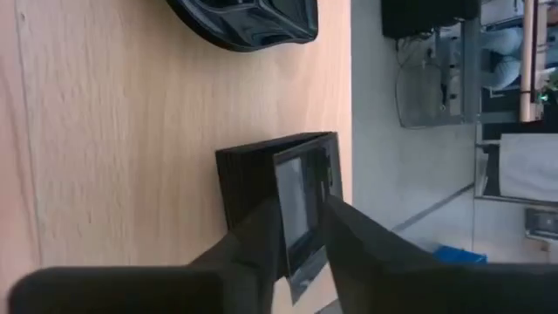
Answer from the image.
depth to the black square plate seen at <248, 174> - 0.126 meters
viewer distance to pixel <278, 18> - 0.129 meters
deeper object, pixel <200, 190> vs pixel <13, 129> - pixel <200, 190>
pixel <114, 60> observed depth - 0.113 meters
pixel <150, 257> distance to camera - 0.125 meters
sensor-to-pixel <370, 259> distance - 0.066 meters
